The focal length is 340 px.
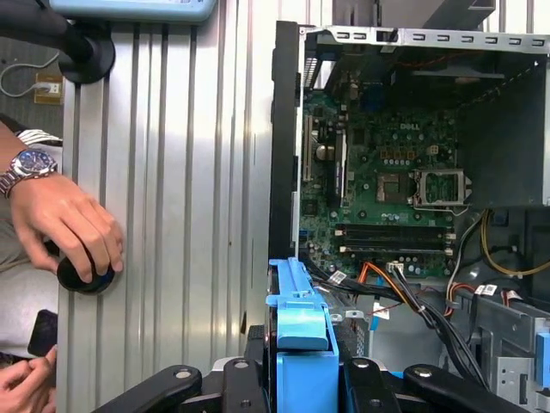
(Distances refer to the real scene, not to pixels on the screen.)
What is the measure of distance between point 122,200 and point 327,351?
42.5 cm

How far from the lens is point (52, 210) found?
0.41 meters

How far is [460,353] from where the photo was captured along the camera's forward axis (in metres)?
0.36

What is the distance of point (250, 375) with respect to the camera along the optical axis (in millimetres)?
105

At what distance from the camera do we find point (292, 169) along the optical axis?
0.981 ft

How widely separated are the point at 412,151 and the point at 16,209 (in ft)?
1.67

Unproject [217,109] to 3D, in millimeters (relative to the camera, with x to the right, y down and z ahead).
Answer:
(-77, -141, 476)

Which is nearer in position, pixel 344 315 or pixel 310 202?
pixel 344 315

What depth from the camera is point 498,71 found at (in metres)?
0.33

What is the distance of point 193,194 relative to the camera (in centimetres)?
47.4

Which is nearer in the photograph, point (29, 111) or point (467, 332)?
point (467, 332)

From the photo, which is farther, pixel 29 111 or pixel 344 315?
pixel 29 111

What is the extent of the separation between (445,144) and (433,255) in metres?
0.15

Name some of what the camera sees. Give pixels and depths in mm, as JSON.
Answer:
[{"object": "disk", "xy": [296, 330], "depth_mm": 118}]

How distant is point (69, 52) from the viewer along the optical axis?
1.442 ft

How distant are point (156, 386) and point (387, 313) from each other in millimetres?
367

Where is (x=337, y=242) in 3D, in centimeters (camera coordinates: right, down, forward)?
(8.4, 4.1, 44.6)

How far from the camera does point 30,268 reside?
2.261ft
